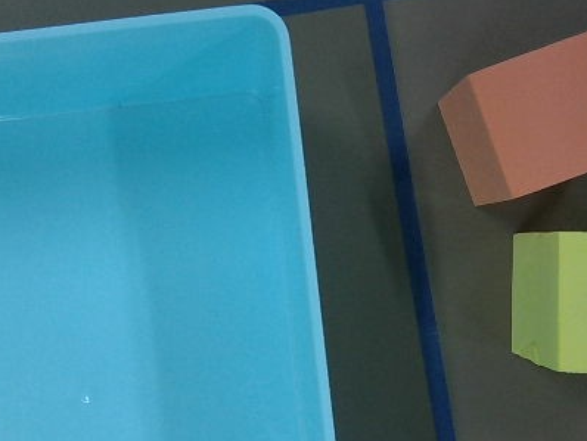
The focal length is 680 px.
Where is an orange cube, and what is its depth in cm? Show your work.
Pixel: (533, 120)
Endpoints: (513, 57), (558, 182)
Apparent size = √((558 - 513)² + (182 - 57)²) = 133 px
Physical size ≈ 6.1 cm
Distance = focal length · physical size / apparent size = 680 · 6.1 / 133 = 31.2 cm
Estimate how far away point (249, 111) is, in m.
0.367
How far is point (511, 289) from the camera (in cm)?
37.0
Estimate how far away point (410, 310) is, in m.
0.369
